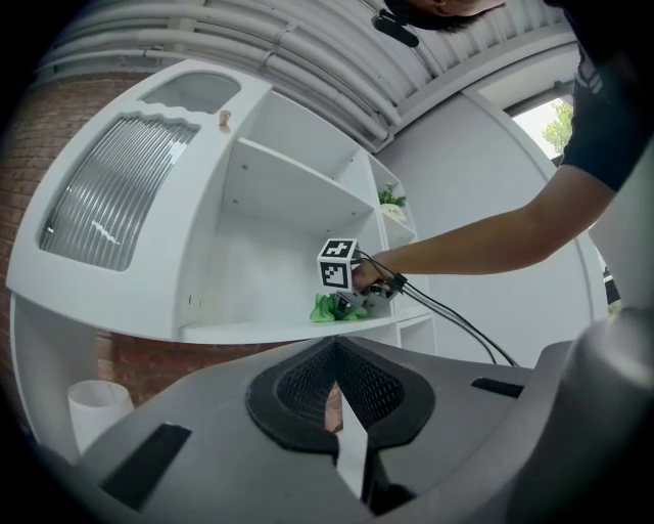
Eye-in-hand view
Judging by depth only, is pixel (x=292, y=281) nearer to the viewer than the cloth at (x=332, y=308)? no
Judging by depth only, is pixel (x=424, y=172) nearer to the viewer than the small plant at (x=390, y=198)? no
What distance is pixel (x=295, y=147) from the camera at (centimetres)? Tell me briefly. The range from the camera to pixel (x=295, y=147) is 52.4 centimetres.
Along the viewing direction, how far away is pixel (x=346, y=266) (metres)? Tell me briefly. Pixel (x=346, y=266) lies at roughly 0.264 metres from the camera.
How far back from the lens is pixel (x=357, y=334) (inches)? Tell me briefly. The estimated depth of pixel (x=357, y=334) from the camera is 17.3 inches.
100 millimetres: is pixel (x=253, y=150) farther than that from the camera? yes
